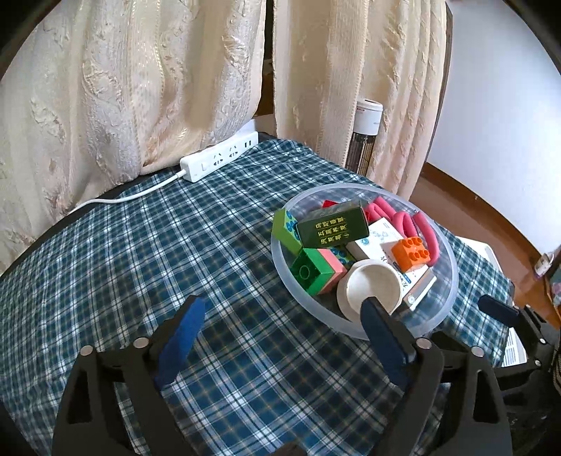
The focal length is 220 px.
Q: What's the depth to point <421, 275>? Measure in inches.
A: About 7.8 inches.
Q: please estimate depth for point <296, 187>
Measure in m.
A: Point <296, 187> sits about 0.345 meters away.
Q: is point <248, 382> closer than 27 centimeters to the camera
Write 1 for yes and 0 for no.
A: 1
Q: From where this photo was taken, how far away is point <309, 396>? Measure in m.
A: Looks like 0.139 meters.
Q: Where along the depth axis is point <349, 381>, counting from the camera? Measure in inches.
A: Close to 5.8 inches.
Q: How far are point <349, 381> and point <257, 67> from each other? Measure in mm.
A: That's roughly 481 millimeters.
